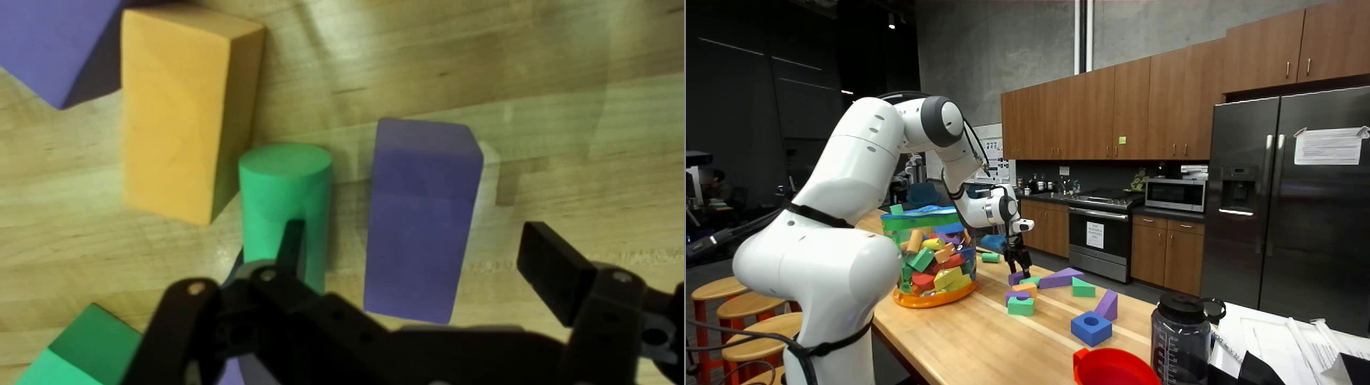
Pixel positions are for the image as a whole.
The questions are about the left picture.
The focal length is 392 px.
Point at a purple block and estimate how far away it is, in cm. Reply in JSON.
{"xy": [423, 218], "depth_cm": 13.7}
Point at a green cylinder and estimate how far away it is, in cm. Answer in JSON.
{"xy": [286, 193], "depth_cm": 14.5}
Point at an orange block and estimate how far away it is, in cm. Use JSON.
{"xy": [176, 111], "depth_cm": 13.8}
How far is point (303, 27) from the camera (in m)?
0.157
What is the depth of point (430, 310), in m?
0.152
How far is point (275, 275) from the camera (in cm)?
11.3
